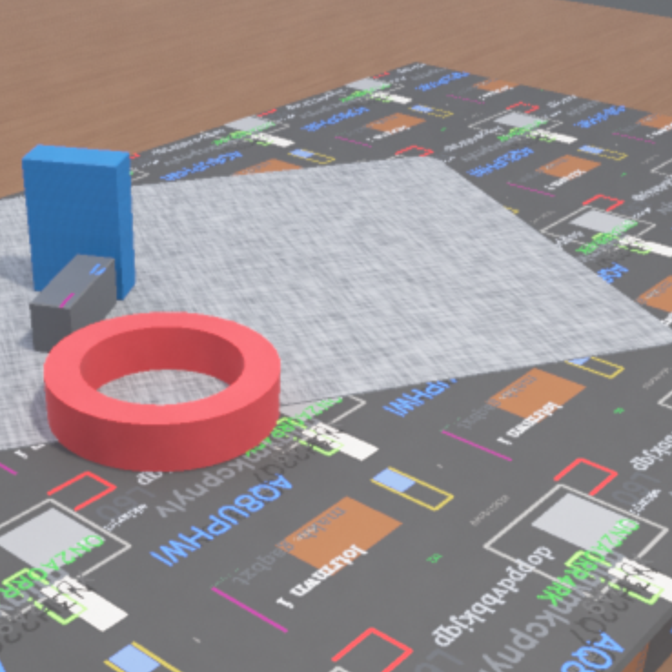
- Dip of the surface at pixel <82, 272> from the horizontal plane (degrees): 0
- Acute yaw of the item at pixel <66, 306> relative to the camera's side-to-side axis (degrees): 79
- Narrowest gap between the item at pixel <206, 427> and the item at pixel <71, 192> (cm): 7
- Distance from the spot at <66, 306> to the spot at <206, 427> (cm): 13
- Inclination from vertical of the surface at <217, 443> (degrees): 0
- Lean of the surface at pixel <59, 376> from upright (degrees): 90
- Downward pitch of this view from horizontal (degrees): 27
